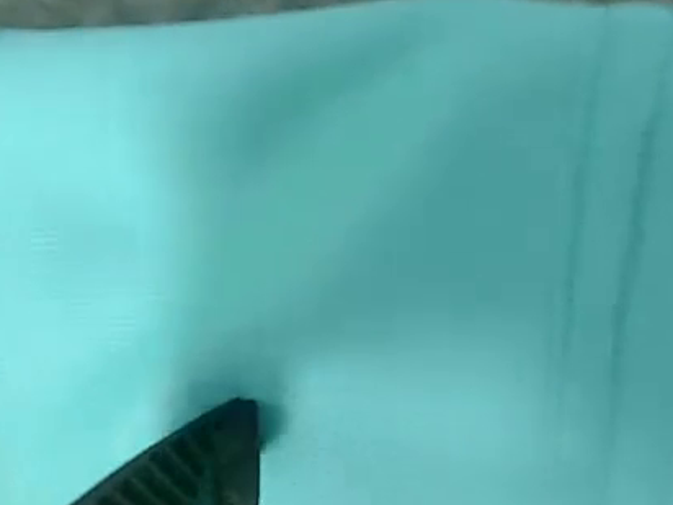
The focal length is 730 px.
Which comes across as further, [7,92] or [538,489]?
[538,489]

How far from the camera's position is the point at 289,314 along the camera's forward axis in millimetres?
124

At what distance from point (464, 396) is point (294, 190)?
47mm

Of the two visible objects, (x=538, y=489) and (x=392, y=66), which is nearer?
(x=392, y=66)

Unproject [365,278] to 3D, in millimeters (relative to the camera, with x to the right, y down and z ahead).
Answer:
(5, 4, 122)

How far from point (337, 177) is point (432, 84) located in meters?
0.020

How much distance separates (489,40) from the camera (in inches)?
4.36

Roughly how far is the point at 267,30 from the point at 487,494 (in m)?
0.089

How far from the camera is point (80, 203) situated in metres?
0.119

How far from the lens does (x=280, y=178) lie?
0.385 feet

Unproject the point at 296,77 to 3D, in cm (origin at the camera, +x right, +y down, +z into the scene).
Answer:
(-0.6, -2.6, 11.2)

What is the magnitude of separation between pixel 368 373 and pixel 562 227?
0.040 meters

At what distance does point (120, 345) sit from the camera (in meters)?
0.127

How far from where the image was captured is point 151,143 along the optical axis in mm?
115

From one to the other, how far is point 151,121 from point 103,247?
2.3 cm

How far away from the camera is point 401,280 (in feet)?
0.402

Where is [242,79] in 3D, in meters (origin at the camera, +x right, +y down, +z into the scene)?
(-0.014, -0.026, 0.112)

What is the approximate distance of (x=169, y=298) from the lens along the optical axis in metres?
0.123

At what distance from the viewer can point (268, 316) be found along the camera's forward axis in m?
0.124

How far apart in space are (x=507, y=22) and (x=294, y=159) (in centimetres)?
3.7
